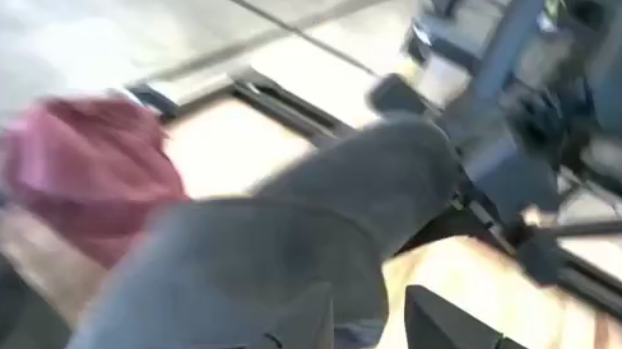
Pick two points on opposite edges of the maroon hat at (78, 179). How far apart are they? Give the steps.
Physical span: about 15.1 cm
Opposite edges: (40, 216), (149, 112)
Span in the image = sqrt((149 - 40)^2 + (216 - 112)^2) = 151 px
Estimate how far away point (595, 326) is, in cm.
59.0
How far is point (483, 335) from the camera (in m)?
0.076
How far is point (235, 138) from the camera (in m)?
0.656
